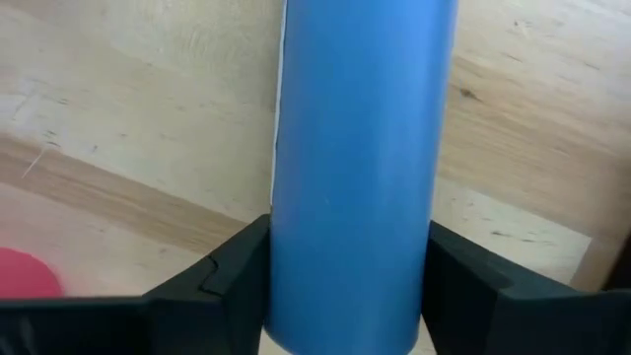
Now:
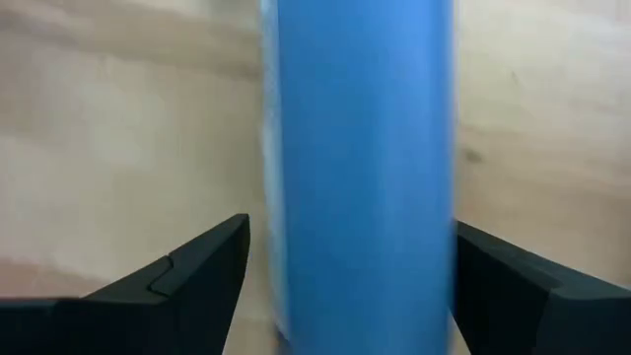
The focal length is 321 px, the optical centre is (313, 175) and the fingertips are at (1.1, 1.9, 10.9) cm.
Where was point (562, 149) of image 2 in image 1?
[552, 99]
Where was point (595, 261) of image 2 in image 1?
[571, 213]
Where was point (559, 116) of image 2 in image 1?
[554, 68]
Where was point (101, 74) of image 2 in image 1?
out of view
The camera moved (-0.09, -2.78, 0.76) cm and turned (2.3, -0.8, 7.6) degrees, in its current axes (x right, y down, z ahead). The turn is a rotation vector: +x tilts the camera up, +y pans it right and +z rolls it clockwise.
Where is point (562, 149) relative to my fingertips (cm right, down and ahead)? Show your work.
Match in image 1: (552, 99)
Lens distortion: small
Without the rotation = (552, 99) rotated by (-2.3, 0.8, -7.6) degrees = (545, 81)
Shift in y = 81 - 149 = -68 px
Pixels from centre = 81 - 175 = -94 px
Depth = (focal length * move down - pixels from centre * move ahead) / shift = (321 * (-2.78) - (-94) * 0.76) / (-68) = (-892.38 - (-71.44)) / (-68) = -820.94 / (-68) = 12.1 cm
Right of the camera = (x - centre x) * depth / focal length = (562 - 313) * 12.1 / 321 = 9.4 cm
Down from the camera = (y - centre y) * depth / focal length = (149 - 175) * 12.1 / 321 = -1.0 cm
From the fingertips = (right, down, depth) - fingertips = (9.4, -1.0, 12.1) - (1.1, 1.9, 10.9) = (8.3, -2.9, 1.2) cm
Would closing now pinch that exact spot? no
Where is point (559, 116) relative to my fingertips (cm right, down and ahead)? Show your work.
Match in image 1: (554, 68)
Lens distortion: small
Without the rotation = (554, 68) rotated by (-2.3, 0.8, -7.6) degrees = (542, 50)
Shift in y = 50 - 116 = -66 px
Pixels from centre = 50 - 175 = -125 px
Depth = (focal length * move down - pixels from centre * move ahead) / shift = (321 * (-2.78) - (-125) * 0.76) / (-66) = (-892.38 - (-95)) / (-66) = -797.38 / (-66) = 12.1 cm
Right of the camera = (x - centre x) * depth / focal length = (559 - 313) * 12.1 / 321 = 9.3 cm
Down from the camera = (y - centre y) * depth / focal length = (116 - 175) * 12.1 / 321 = -2.2 cm
From the fingertips = (right, down, depth) - fingertips = (9.3, -2.2, 12.1) - (1.1, 1.9, 10.9) = (8.2, -4.1, 1.2) cm
Would closing now pinch that exact spot? no
